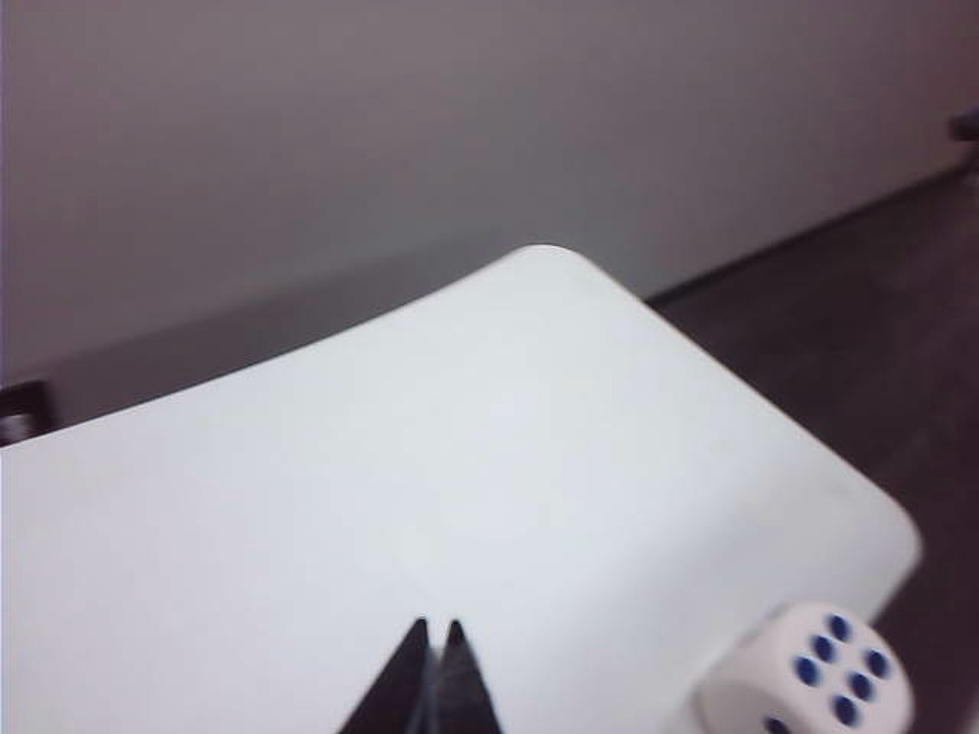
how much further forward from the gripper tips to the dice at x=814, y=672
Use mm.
181 mm
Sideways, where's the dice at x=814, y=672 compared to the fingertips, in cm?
17.2 cm right
